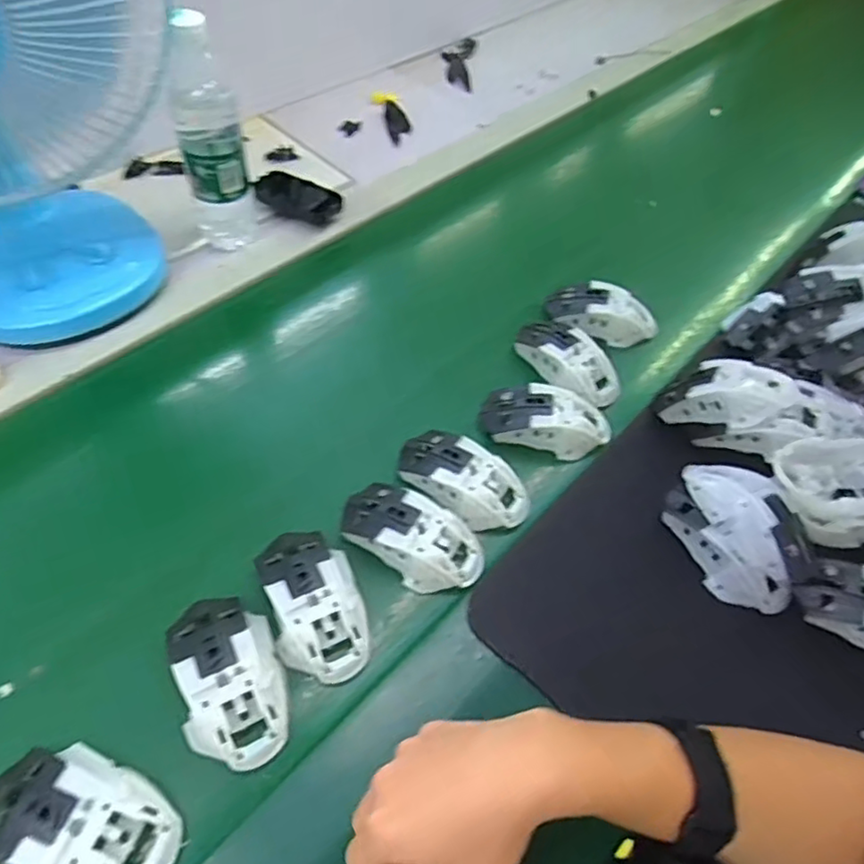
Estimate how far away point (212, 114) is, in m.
0.62
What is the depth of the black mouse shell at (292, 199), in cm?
76.4
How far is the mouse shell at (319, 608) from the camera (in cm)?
46.2
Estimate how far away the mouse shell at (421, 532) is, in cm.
50.0
